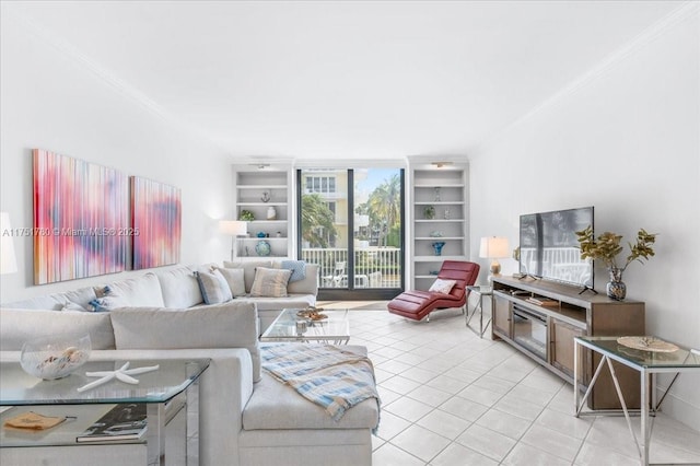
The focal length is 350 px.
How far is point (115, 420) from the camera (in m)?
1.408
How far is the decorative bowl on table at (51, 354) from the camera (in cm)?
148.3
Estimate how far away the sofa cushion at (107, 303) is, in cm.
265.0
